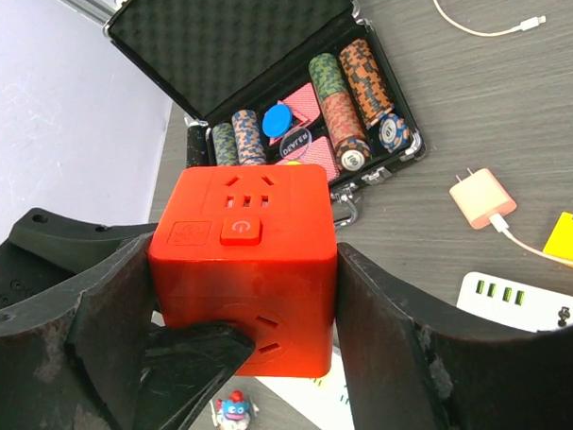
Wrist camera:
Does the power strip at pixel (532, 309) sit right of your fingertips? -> yes
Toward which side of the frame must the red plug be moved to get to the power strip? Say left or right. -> right
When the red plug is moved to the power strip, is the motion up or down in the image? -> down
